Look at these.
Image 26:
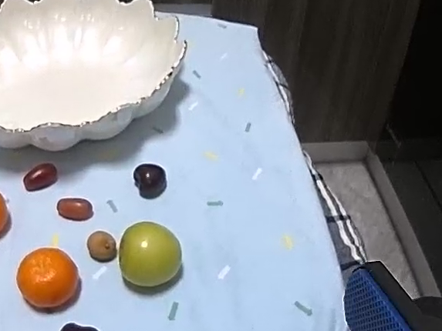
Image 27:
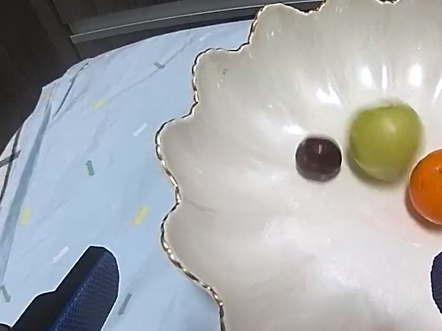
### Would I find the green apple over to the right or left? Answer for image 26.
left

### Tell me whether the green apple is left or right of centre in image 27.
right

